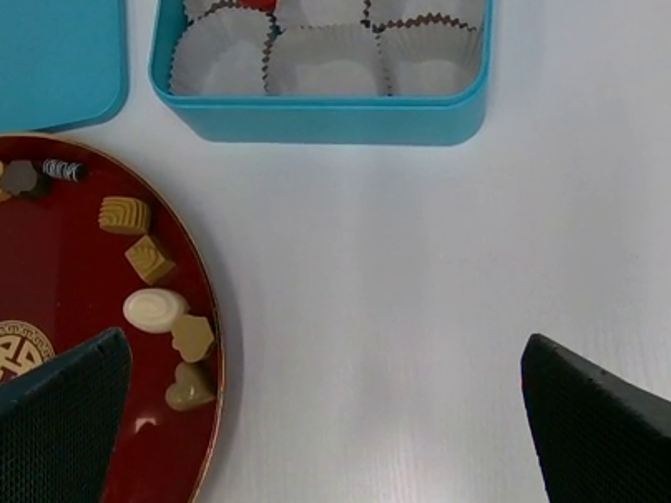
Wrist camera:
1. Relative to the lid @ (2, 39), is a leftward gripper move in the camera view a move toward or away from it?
Toward
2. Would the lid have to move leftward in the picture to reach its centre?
No
